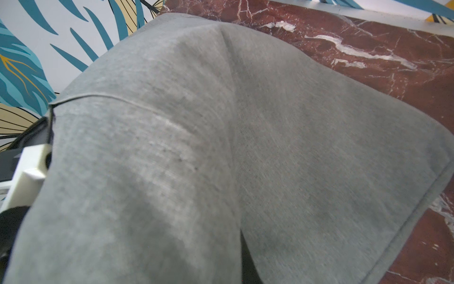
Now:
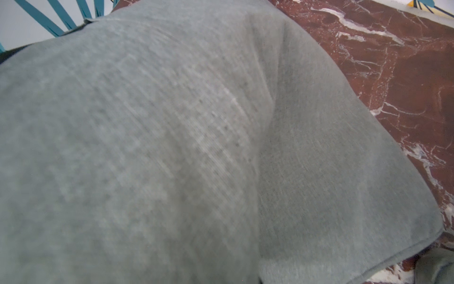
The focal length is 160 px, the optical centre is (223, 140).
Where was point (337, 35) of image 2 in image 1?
[333, 63]
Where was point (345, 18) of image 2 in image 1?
[342, 43]
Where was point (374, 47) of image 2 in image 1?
[377, 74]
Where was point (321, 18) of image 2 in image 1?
[316, 45]
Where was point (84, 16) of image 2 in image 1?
hidden
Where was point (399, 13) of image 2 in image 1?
[410, 32]
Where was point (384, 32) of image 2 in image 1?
[391, 56]
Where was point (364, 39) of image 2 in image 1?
[365, 65]
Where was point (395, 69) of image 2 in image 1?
[404, 99]
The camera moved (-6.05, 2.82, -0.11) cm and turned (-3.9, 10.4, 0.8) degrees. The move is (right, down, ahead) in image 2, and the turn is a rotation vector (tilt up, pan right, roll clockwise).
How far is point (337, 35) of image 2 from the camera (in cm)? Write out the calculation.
Same point in image 1: (333, 63)
Lens distortion: small, but non-square pixels can throw off triangulation
Depth: about 23.3 cm
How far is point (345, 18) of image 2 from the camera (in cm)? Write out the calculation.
Same point in image 1: (342, 43)
Lens distortion: small, but non-square pixels can throw off triangulation
Depth: about 23.6 cm
